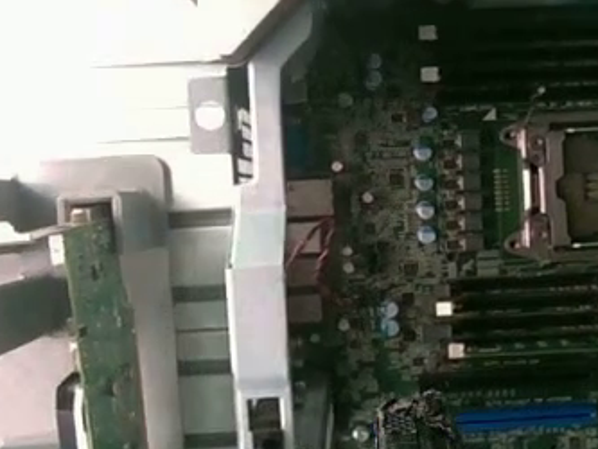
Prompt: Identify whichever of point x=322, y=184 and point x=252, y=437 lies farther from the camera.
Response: point x=322, y=184

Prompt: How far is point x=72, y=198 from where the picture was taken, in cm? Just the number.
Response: 34.5

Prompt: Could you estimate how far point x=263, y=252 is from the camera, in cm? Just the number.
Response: 21.5

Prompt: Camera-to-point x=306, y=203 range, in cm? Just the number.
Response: 33.0

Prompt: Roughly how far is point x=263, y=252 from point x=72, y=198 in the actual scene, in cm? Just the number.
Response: 16.3

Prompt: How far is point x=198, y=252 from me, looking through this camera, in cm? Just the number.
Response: 38.5

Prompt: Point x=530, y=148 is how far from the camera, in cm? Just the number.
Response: 34.3

